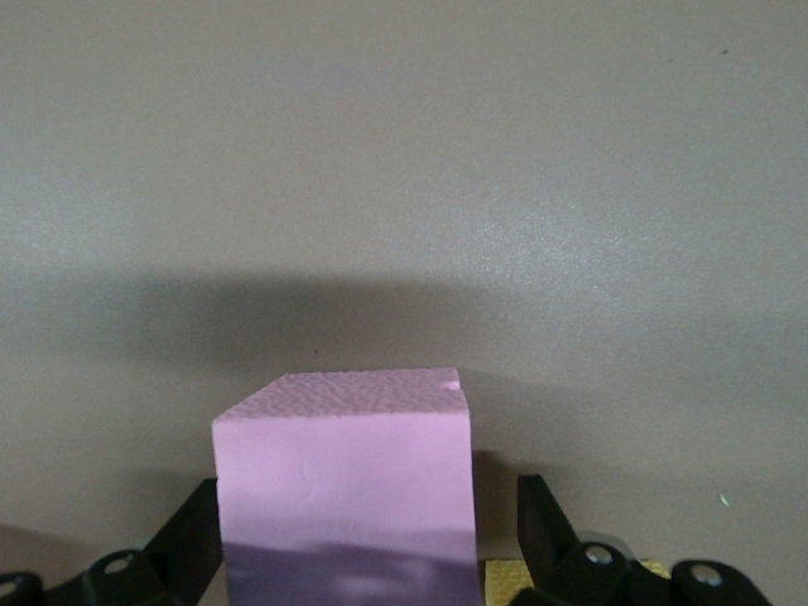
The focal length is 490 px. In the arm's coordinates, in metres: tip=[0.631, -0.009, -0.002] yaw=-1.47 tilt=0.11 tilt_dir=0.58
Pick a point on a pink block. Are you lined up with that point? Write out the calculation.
Pink block: at (344, 480)
Going straight down, the gripper lands at: (374, 483)
Gap right in the image ≈ 0.000 m
Gap up in the image ≈ 0.023 m
Image right, in the arm's axes = (cos(yaw), sin(yaw)) = (cos(-1.47), sin(-1.47)) = (0.101, -0.995)
Image up, in the arm's axes = (-sin(yaw), cos(yaw)) = (0.995, 0.101)
Move = gap right × image right + gap up × image up = 0.000 × (0.101, -0.995) + 0.023 × (0.995, 0.101) = (0.023, 0.002) m
Target = tip + move = (0.631, -0.009) + (0.023, 0.002) = (0.654, -0.007) m
Distance to move = √(0.023² + 0.002²) = 0.023 m
Lined up (within 0.02 m)? 0.023 ≥ 0.02, so no
